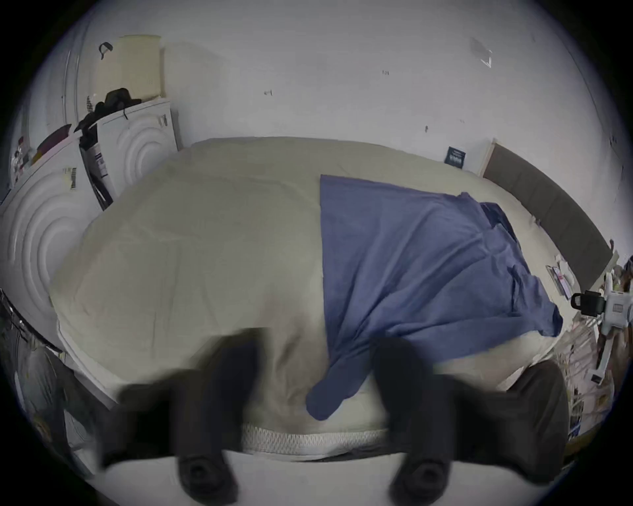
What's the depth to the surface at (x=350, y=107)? Roughly 845 millimetres.
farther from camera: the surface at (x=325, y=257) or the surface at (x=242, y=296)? The surface at (x=325, y=257).
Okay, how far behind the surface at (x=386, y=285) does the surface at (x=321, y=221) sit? Roughly 87 millimetres.
